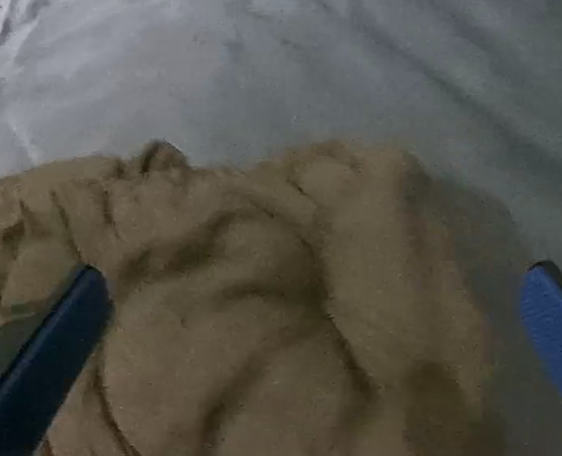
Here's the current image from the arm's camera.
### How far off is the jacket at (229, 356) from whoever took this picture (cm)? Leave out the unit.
16.5

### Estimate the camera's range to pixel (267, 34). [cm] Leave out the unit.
42.8

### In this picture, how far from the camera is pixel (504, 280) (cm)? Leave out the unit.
24.2

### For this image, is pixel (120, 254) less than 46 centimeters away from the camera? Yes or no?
yes

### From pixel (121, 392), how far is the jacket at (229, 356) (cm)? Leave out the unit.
4.1

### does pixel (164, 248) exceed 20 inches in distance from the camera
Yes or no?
no

